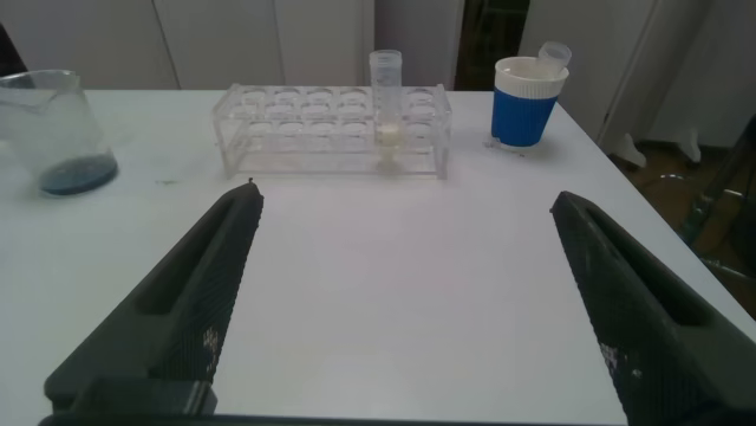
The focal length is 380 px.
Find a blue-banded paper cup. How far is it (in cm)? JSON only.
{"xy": [526, 92], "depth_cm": 40.6}
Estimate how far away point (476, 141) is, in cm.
47.8
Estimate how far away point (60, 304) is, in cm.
28.6
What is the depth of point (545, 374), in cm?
24.5
